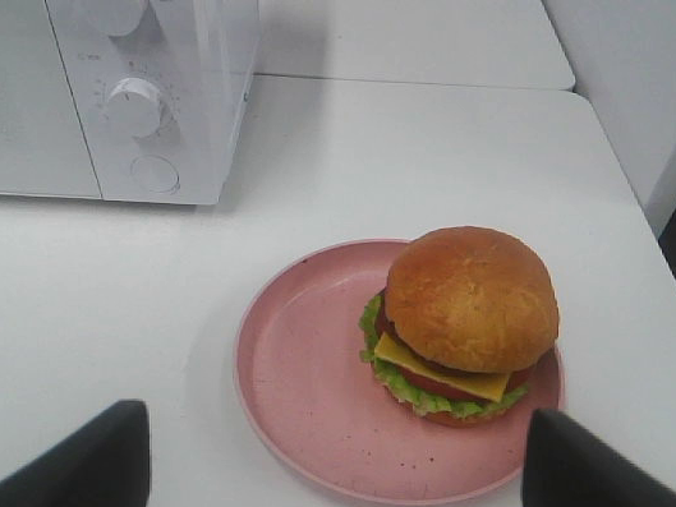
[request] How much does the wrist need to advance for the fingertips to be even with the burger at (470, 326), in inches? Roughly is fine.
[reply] about 8in
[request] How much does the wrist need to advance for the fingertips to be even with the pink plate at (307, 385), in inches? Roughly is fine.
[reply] about 10in
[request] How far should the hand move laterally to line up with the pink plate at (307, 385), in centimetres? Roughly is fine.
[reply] 2cm left
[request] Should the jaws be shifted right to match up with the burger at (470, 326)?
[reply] yes
